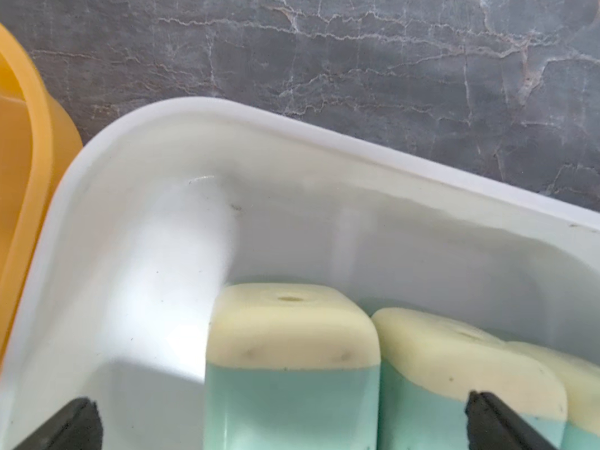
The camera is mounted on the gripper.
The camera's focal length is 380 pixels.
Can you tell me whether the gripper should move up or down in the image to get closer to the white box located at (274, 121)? Up
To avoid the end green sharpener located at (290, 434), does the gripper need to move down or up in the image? Up
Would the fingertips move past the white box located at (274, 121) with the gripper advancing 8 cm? Yes
